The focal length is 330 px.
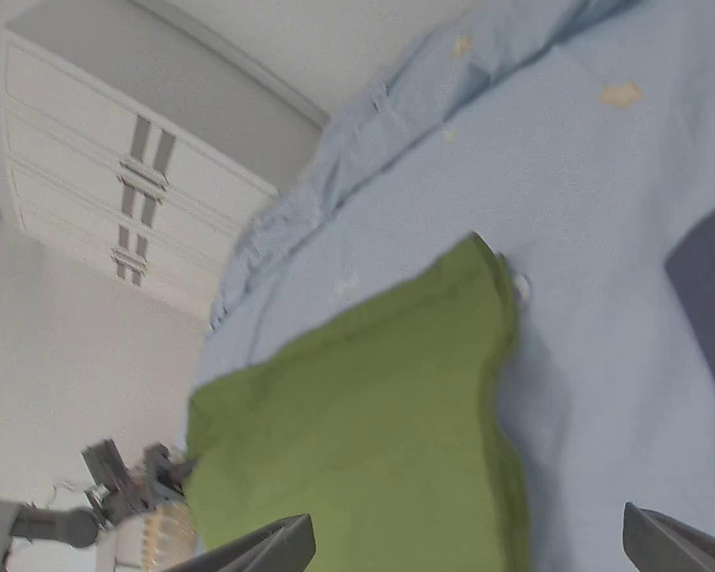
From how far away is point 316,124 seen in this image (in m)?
1.661

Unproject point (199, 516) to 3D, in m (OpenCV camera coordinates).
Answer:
(-0.199, 0.247, 0.326)

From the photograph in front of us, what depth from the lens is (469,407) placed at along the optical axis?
0.134m

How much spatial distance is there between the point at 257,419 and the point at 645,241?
0.402 metres

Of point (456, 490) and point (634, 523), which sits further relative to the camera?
point (456, 490)

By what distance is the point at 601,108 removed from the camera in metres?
0.207

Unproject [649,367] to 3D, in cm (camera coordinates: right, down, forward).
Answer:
(12.0, 3.0, 10.1)

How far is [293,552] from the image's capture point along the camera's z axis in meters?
0.072

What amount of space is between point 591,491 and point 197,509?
41.3cm

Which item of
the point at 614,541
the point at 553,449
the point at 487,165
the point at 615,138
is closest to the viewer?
the point at 614,541

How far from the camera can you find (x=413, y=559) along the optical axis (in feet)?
0.372

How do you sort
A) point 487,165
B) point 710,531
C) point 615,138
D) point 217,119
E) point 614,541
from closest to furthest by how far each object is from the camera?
1. point 710,531
2. point 614,541
3. point 615,138
4. point 487,165
5. point 217,119

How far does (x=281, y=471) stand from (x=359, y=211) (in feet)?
1.205

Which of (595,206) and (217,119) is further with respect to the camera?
(217,119)

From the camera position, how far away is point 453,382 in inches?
6.17

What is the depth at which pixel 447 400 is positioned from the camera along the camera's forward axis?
0.151 metres

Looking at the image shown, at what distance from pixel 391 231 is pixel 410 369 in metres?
0.213

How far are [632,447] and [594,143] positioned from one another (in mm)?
208

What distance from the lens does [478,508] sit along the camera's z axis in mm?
104

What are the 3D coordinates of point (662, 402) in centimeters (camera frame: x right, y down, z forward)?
(11.8, 4.2, 8.9)

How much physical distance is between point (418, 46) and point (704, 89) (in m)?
0.526

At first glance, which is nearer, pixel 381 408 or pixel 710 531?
pixel 710 531

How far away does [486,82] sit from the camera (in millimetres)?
396
